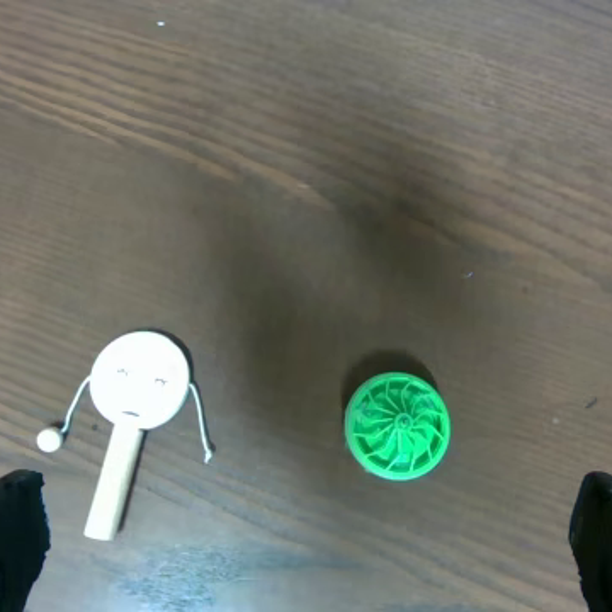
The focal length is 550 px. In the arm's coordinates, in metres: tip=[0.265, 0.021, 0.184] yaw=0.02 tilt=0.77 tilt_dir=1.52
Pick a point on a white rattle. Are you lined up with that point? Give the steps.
White rattle: at (140, 383)
Where the gripper would land if lowered straight down: (272, 490)
Offset right in the picture: about -0.070 m
Offset up in the picture: about 0.051 m
Picture right, in the arm's axes = (cos(yaw), sin(yaw)) = (cos(0.02), sin(0.02)) = (1.000, 0.020)
Picture up, in the arm's axes = (-sin(yaw), cos(yaw)) = (-0.020, 1.000)
Move = offset right * picture right + offset up * picture up = -0.070 * (1.000, 0.020) + 0.051 * (-0.020, 1.000) = (-0.071, 0.050) m
Goal = tip + move = (0.265, 0.021) + (-0.071, 0.050) = (0.194, 0.071) m
Distance to move = sqrt((-0.071)^2 + 0.050^2) = 0.087 m
Lined up (within 0.02 m)? 0.087 >= 0.02, so no
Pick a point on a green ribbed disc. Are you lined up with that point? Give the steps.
Green ribbed disc: at (396, 430)
Where the gripper would land if lowered straight down: (272, 490)
Offset right in the picture: about 0.058 m
Offset up in the picture: about 0.028 m
Picture right, in the arm's axes = (cos(yaw), sin(yaw)) = (cos(0.02), sin(0.02)) = (1.000, 0.020)
Picture up, in the arm's axes = (-sin(yaw), cos(yaw)) = (-0.020, 1.000)
Move = offset right * picture right + offset up * picture up = 0.058 * (1.000, 0.020) + 0.028 * (-0.020, 1.000) = (0.057, 0.029) m
Goal = tip + move = (0.265, 0.021) + (0.057, 0.029) = (0.322, 0.050) m
Distance to move = sqrt(0.057^2 + 0.029^2) = 0.064 m
Lined up (within 0.02 m)? 0.064 >= 0.02, so no
